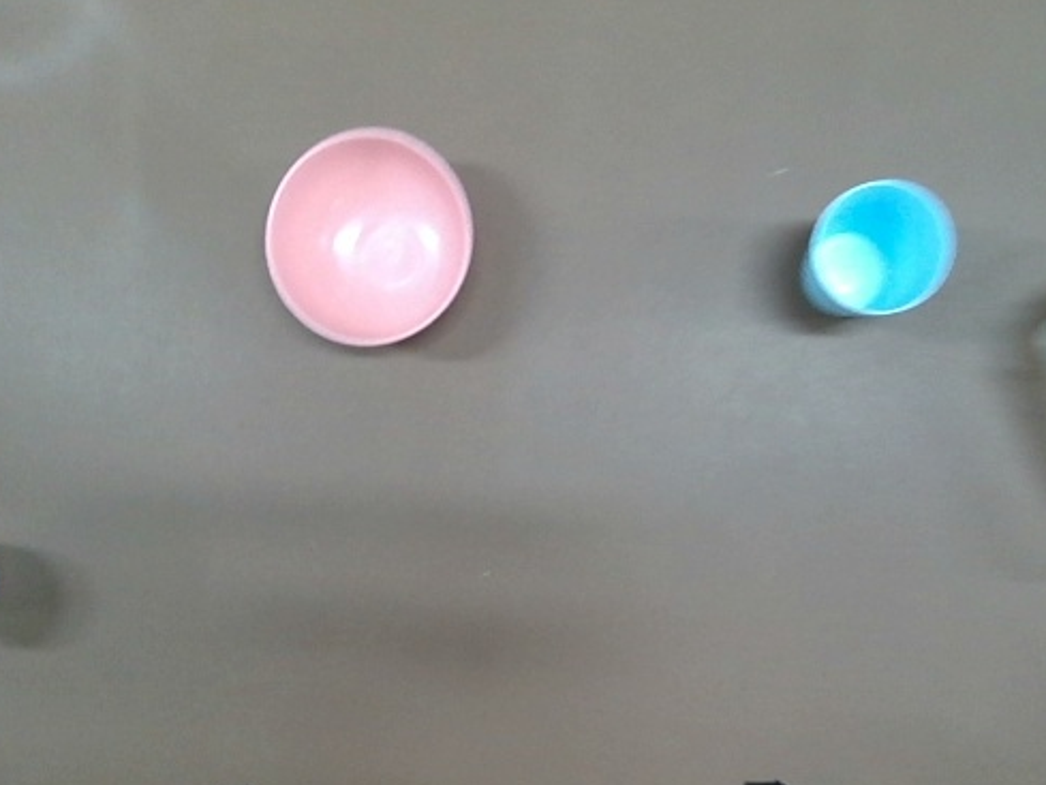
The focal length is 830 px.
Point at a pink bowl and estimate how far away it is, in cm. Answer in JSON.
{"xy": [368, 221], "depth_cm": 55.7}
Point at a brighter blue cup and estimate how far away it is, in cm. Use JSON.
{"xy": [882, 244], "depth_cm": 53.2}
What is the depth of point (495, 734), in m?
0.60
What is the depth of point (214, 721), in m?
0.61
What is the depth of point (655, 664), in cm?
58.2
